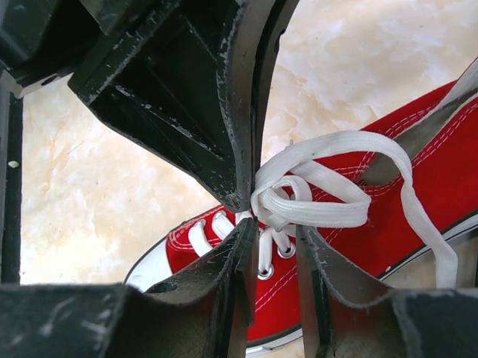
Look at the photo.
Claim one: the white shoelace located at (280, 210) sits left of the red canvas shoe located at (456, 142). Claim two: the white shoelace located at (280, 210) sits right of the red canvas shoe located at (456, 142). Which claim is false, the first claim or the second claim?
the second claim
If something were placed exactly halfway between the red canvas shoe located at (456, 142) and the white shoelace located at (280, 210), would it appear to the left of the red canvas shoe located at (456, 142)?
yes
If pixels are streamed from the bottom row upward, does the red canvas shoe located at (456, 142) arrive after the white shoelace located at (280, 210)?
yes
